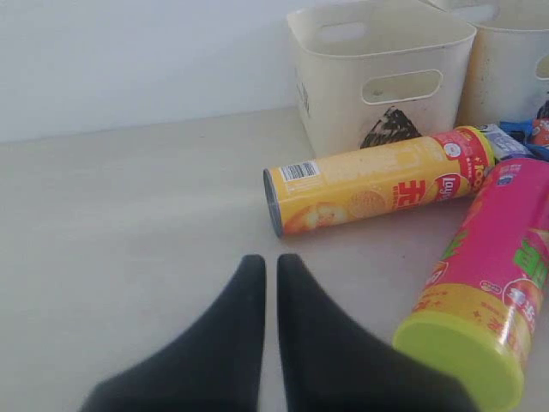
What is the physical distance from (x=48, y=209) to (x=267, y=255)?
0.928 feet

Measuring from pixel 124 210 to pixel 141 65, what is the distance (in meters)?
0.251

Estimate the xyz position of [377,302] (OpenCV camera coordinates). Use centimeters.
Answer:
(8.3, 9.2, 33.9)

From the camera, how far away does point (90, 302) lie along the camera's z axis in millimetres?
371

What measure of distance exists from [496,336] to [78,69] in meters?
0.615

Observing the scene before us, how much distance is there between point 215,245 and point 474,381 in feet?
0.822

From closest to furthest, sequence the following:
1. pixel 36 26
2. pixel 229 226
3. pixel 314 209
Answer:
pixel 314 209, pixel 229 226, pixel 36 26

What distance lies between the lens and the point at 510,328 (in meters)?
0.236

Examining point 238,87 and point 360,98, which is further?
point 238,87

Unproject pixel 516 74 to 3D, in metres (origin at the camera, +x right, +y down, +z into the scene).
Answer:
(0.249, -0.115, 0.434)

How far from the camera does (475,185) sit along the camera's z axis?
401 mm

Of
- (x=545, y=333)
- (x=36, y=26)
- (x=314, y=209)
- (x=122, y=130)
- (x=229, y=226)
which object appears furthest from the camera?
(x=122, y=130)

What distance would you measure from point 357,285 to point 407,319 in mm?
96

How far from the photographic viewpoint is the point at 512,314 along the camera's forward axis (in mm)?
243

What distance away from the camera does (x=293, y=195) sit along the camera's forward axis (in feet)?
1.237

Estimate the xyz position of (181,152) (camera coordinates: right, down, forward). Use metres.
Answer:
(-0.128, -0.048, 0.591)

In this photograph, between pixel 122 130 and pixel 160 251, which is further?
pixel 122 130

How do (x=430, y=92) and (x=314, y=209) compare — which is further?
(x=430, y=92)

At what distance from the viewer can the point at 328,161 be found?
0.398 metres

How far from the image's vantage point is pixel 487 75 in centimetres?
45.3

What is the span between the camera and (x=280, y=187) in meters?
0.379

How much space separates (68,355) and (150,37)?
1.445 ft

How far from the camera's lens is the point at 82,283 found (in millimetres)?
391
